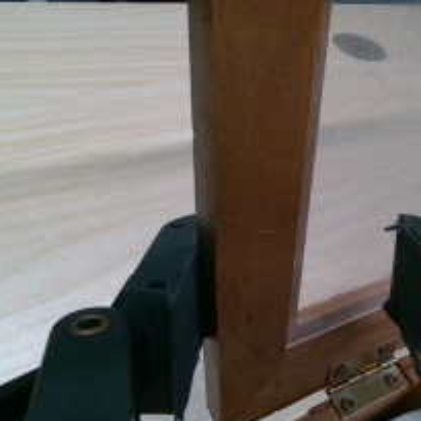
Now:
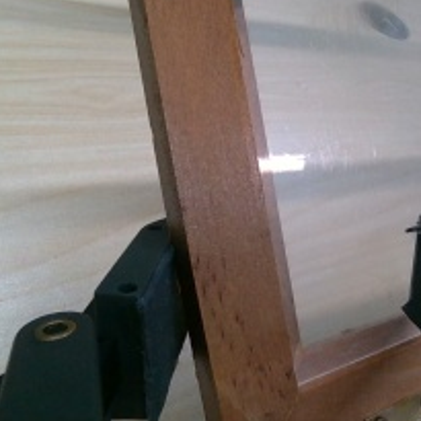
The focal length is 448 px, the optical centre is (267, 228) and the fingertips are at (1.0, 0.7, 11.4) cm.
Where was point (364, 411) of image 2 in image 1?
[332, 363]
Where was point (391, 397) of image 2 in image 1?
[356, 352]
